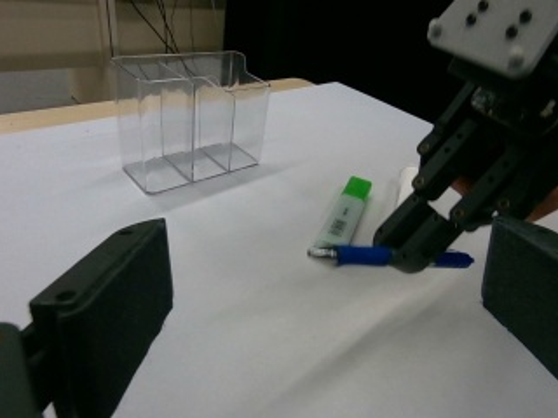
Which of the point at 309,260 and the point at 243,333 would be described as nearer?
the point at 243,333

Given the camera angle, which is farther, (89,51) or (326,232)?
(89,51)

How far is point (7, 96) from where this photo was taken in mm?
1771

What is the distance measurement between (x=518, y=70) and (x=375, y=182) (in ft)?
0.87

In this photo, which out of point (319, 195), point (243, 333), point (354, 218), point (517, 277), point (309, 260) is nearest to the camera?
point (517, 277)

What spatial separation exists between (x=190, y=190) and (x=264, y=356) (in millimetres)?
180

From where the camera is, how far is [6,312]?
0.22 m

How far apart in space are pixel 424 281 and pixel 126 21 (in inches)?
64.43

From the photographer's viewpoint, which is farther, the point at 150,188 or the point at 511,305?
the point at 150,188

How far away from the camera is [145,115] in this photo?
295 millimetres

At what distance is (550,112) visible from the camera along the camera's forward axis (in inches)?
6.80

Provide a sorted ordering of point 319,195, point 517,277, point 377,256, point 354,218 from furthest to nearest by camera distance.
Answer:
point 319,195 > point 354,218 > point 377,256 > point 517,277

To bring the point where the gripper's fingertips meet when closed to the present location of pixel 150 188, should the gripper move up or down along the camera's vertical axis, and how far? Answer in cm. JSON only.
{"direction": "up", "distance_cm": 2.5}

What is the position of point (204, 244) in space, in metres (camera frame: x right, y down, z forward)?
(-0.056, 0.027, 0.293)

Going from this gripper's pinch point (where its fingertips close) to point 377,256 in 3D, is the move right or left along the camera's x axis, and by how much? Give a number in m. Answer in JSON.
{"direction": "right", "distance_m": 0.039}

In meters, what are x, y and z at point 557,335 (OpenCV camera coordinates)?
(0.058, 0.026, 0.075)

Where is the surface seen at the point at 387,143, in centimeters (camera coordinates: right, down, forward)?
(14.8, -8.9, 50.7)

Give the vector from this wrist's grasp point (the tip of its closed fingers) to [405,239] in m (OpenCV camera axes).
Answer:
(0.059, 0.010, 0.106)

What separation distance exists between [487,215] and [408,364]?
0.345 ft

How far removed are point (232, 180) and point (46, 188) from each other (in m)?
0.16

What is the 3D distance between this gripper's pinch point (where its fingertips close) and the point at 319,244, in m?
0.18

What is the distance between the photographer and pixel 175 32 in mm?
1643

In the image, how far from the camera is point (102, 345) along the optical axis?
0.214 feet

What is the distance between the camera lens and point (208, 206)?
335mm

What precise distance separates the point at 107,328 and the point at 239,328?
177mm

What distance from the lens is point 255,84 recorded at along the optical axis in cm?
34.8

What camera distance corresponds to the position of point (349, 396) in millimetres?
208
